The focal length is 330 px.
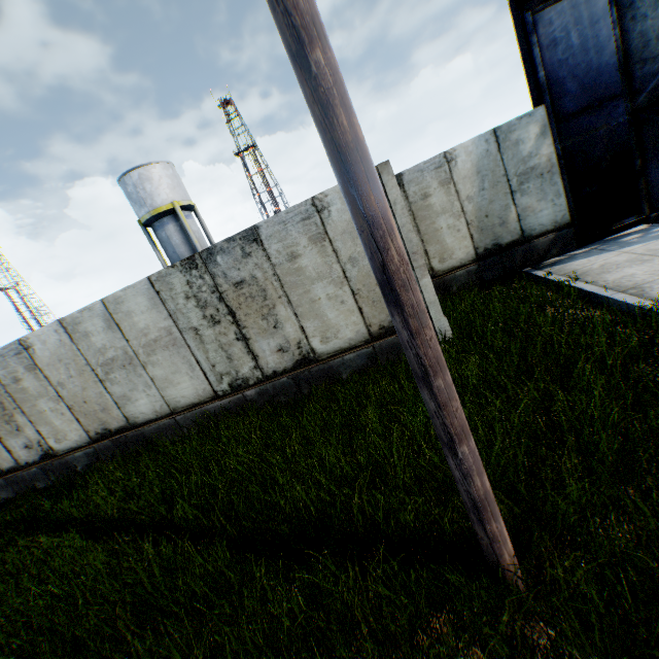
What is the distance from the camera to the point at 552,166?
8172mm

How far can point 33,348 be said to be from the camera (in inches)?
294

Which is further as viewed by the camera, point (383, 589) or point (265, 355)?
point (265, 355)

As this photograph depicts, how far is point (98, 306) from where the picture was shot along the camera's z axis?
22.9ft

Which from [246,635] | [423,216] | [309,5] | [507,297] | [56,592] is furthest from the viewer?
[423,216]

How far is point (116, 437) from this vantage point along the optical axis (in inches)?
314

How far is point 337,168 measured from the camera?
1.71m

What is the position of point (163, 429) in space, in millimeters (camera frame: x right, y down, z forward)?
(-3913, 2363, 7754)

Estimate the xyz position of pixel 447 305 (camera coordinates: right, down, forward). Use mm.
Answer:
(2963, -608, 8281)

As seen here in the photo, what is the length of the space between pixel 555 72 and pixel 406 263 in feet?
30.6

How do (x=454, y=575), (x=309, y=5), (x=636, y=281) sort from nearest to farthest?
1. (x=309, y=5)
2. (x=454, y=575)
3. (x=636, y=281)

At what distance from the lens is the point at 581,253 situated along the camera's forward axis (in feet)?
27.0

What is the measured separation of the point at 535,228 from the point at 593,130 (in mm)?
2399

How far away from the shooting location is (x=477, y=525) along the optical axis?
92.3 inches

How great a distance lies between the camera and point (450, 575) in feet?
8.04

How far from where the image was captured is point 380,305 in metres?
6.35

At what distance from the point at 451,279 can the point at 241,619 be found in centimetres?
855

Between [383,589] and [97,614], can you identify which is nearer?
[383,589]

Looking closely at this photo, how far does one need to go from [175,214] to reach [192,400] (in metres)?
21.3

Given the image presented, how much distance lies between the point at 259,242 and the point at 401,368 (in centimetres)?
351

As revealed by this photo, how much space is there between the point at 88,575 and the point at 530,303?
26.8 ft

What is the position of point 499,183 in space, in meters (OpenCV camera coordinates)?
(4.35, -3.72, 8.41)

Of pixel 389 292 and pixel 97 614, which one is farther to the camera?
pixel 97 614
